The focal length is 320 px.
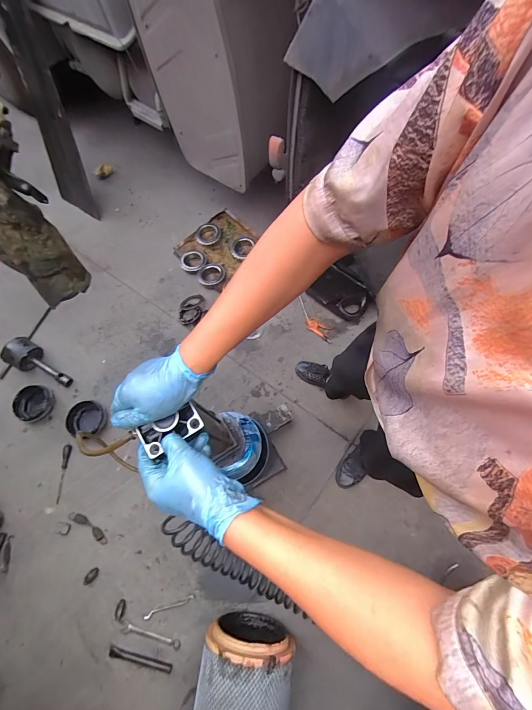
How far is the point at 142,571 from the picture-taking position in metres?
1.184

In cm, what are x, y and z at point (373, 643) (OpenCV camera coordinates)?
(8.2, 21.9, 24.4)

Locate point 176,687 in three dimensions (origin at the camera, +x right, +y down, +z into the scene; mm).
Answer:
(-298, 1103, 1063)

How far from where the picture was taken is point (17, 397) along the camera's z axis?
1.411 meters

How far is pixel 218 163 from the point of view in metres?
1.293

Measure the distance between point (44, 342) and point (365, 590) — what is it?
1.721 metres

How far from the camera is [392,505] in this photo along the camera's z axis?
1227 millimetres

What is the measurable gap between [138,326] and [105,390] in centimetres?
33.6

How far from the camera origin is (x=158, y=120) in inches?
50.92

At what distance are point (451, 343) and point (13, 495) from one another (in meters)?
1.707

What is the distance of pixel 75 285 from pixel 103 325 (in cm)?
56.4

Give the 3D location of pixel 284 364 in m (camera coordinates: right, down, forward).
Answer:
(0.086, 0.045, 1.452)

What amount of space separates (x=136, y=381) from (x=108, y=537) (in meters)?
1.164

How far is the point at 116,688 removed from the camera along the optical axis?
107.4cm

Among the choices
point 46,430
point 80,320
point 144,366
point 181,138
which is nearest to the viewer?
point 144,366

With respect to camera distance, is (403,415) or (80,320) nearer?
(403,415)

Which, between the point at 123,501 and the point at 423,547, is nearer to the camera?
the point at 423,547

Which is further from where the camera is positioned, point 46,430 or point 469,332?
point 46,430

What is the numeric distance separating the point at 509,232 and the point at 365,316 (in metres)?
1.333

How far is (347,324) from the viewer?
1472 mm

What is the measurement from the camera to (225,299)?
0.353 m

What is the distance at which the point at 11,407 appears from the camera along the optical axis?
4.789 feet

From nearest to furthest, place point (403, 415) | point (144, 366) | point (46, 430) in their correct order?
point (403, 415)
point (144, 366)
point (46, 430)
